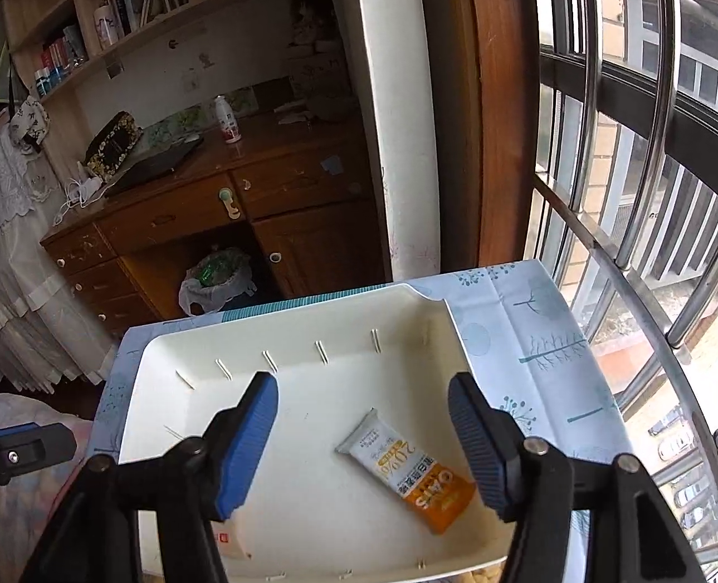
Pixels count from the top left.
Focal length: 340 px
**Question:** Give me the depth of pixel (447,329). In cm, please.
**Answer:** I'd say 29.5 cm.

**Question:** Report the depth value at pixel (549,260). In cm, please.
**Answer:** It's about 60.8 cm away.

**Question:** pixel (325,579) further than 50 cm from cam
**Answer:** no

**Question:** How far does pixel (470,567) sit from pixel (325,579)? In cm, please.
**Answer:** Just about 13.9 cm.

